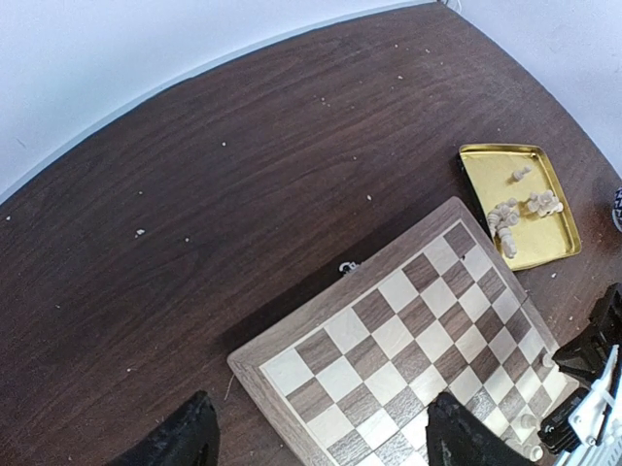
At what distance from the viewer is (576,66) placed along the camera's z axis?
462mm

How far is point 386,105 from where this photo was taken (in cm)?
41.4

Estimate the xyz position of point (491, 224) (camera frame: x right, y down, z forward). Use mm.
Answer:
(207, -22, 358)

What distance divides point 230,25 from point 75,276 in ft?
1.270

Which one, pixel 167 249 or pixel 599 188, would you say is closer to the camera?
pixel 167 249

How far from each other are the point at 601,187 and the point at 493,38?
413 mm

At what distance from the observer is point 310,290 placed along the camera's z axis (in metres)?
0.315

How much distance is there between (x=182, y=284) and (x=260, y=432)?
0.159 meters

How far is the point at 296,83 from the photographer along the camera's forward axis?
409 mm

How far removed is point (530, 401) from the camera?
274mm

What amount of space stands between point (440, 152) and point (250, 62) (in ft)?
0.966

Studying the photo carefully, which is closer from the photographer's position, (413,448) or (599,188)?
(413,448)

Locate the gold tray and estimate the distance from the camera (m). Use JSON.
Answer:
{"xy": [549, 245], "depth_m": 0.373}

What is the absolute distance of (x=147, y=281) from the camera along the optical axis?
295mm

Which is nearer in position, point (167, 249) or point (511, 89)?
point (167, 249)

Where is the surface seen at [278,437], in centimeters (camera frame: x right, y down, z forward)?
(-3.8, 17.8, 26.2)

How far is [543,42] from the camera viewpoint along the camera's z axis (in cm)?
49.2

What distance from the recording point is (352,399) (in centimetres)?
25.8
